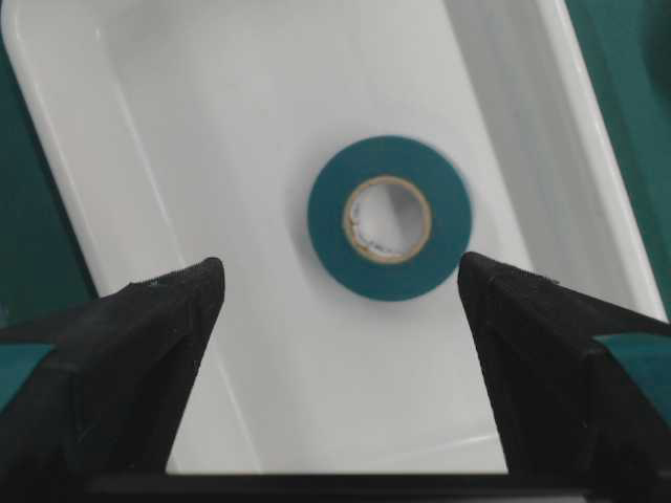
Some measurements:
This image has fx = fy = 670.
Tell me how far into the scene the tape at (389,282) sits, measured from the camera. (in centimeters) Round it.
28 cm
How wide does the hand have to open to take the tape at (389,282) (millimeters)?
70 mm
